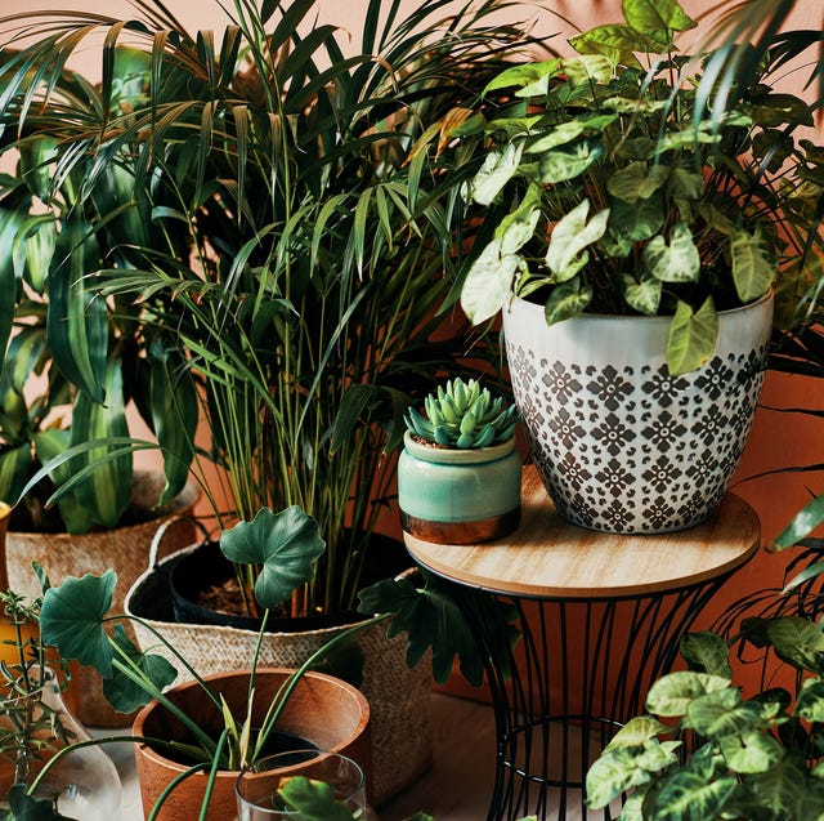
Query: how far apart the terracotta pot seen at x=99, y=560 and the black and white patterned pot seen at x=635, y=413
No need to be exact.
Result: Somewhere around 83 cm.
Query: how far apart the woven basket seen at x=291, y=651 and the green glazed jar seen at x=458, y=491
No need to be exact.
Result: Somewhere around 34 cm.
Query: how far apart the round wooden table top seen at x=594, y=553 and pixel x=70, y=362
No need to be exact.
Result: Somewhere around 65 cm.
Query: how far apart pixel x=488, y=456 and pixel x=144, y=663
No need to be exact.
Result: Somewhere around 44 cm.
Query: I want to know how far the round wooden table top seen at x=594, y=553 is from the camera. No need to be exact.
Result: Maybe 165 cm.
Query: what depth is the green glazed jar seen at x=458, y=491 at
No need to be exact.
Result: Somewhere near 166 cm.
